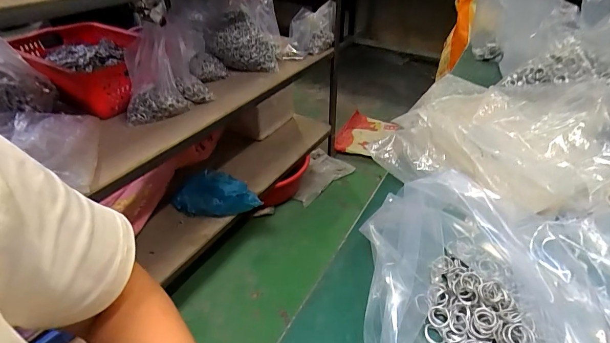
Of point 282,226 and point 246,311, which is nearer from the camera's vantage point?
point 246,311

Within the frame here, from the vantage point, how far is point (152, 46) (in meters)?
0.89

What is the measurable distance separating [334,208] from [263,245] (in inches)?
14.22

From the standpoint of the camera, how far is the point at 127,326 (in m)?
0.29

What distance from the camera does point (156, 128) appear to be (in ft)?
3.04

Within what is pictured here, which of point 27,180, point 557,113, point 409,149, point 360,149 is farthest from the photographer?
point 360,149

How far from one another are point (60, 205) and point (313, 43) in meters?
1.11

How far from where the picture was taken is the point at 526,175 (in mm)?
518

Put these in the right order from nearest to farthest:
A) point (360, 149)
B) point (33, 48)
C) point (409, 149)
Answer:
point (409, 149) → point (33, 48) → point (360, 149)

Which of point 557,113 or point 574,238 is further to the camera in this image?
point 557,113

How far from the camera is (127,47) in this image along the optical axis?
3.558 feet

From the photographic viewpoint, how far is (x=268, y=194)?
1.35 meters

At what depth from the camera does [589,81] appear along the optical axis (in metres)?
0.69

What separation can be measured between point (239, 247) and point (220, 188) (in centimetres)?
28.9

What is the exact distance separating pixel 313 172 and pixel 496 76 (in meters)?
0.91

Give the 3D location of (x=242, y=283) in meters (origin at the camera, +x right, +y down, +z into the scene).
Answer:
(-0.208, 0.375, 1.174)

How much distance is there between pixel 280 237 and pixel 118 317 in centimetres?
107.3

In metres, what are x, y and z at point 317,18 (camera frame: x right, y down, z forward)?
(0.041, -0.502, 1.147)

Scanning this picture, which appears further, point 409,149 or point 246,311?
point 246,311

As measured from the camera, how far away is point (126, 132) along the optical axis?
917 mm

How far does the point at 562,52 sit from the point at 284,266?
0.99 metres

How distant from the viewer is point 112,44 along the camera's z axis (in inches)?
43.35

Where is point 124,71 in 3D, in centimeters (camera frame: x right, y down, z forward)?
(-47.9, -26.6, 93.1)
